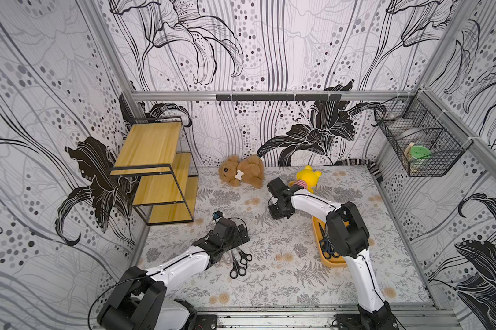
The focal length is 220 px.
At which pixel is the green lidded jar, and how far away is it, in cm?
(417, 151), 81.2 cm
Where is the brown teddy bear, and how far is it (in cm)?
(249, 172), 108.0 cm
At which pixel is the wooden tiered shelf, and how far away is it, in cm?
(159, 152), 80.8 cm
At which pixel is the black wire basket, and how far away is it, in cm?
(427, 143), 82.8 cm
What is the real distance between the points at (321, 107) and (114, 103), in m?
0.848
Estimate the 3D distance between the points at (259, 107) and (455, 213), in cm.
84.6
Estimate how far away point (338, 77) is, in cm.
90.5
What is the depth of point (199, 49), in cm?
82.0
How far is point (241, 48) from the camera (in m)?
0.821
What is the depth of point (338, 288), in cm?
82.9
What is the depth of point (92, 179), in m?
0.749
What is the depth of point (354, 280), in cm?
64.5
